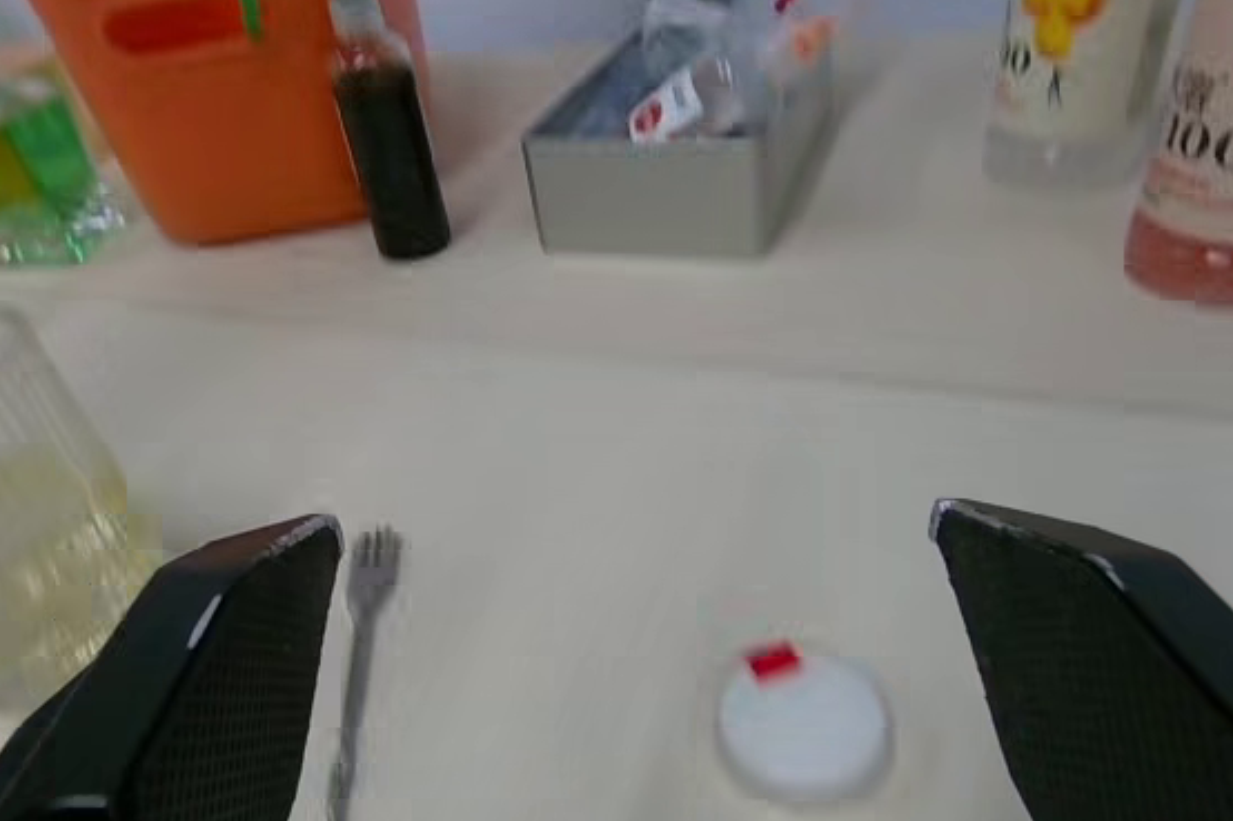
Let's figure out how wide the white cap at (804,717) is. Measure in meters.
0.038 m.
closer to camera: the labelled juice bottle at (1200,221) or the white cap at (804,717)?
The white cap.
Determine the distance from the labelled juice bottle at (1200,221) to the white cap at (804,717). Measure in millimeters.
233 mm.
